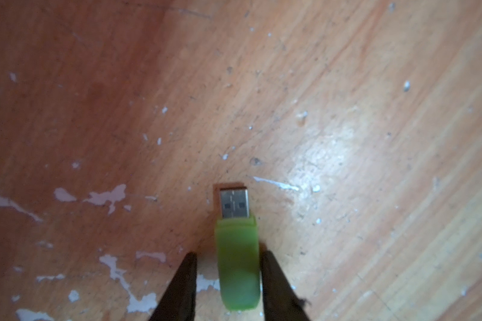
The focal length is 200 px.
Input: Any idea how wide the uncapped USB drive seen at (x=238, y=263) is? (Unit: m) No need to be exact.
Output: 0.02 meters.
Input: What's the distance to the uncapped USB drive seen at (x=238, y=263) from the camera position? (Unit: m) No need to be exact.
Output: 0.09 meters.
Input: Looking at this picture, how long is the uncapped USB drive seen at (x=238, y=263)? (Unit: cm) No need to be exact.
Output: 5 centimeters.
